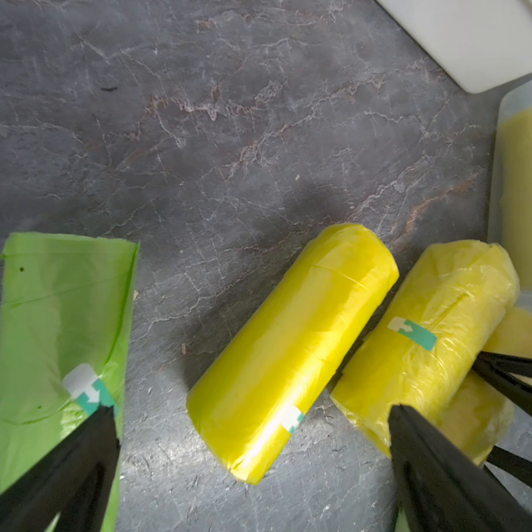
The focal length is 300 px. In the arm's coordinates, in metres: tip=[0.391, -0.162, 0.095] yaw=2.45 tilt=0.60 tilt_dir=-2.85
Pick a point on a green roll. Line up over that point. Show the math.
Green roll: at (66, 309)
Spot straight below the gripper: (206, 365)
Offset right in the image: about -0.059 m
Offset up in the image: about 0.033 m
Image right, in the arm's axes = (cos(yaw), sin(yaw)) = (cos(2.45), sin(2.45)) = (-0.770, 0.638)
Image up, in the arm's axes = (-sin(yaw), cos(yaw)) = (-0.638, -0.770)
Move = offset right * image right + offset up * image up = -0.059 * (-0.770, 0.638) + 0.033 * (-0.638, -0.770) = (0.024, -0.063) m
Goal = tip + move = (0.391, -0.162) + (0.024, -0.063) = (0.415, -0.225) m
Distance to move = sqrt(0.024^2 + (-0.063)^2) = 0.067 m
Already lined up (within 0.02 m)? 0.067 >= 0.02, so no
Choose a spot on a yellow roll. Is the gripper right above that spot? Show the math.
Yellow roll: at (249, 401)
Spot straight below the gripper: (206, 365)
Offset right in the image: about 0.015 m
Offset up in the image: about -0.011 m
Image right, in the arm's axes = (cos(yaw), sin(yaw)) = (cos(2.45), sin(2.45)) = (-0.770, 0.638)
Image up, in the arm's axes = (-sin(yaw), cos(yaw)) = (-0.638, -0.770)
Move = offset right * image right + offset up * image up = 0.015 * (-0.770, 0.638) + (-0.011) * (-0.638, -0.770) = (-0.005, 0.018) m
Goal = tip + move = (0.391, -0.162) + (-0.005, 0.018) = (0.386, -0.144) m
Distance to move = sqrt((-0.005)^2 + 0.018^2) = 0.019 m
Lined up (within 0.02 m)? 0.019 < 0.02, so yes
